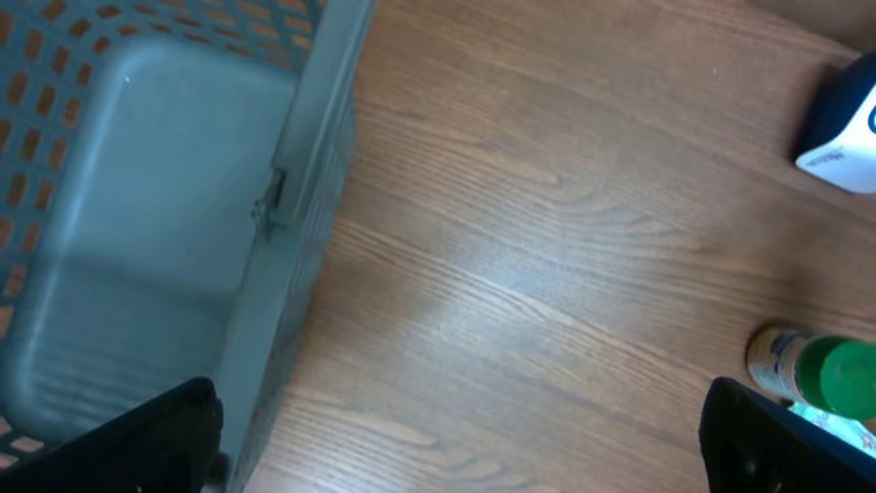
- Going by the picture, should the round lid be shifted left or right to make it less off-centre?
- left
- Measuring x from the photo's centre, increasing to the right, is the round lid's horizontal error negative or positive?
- positive
